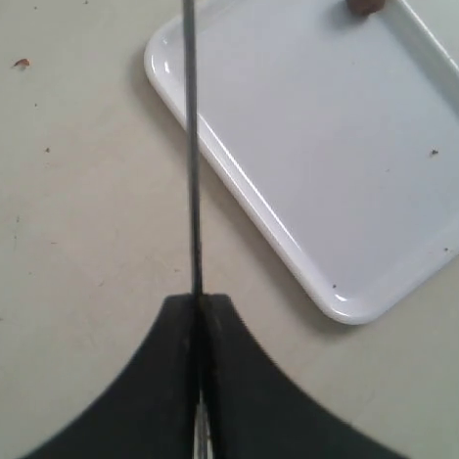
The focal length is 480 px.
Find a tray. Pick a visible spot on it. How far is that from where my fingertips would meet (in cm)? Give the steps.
Where the fingertips would meet: at (196, 330), depth: about 12.0 cm
Tray: at (351, 138), depth: about 35.9 cm
Forward = object depth - fingertip depth = 35.9 - 12.0 = 23.9 cm
Right of the fingertips: about 11.8 cm
Down from the fingertips: about -7.9 cm
Distance = sqrt(forward^2 + right^2 + down^2) = sqrt(23.9^2 + 11.8^2 + (-7.9)^2) = 27.8 cm
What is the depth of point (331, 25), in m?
0.368
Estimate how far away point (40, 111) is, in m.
0.354
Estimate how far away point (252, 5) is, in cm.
36.8
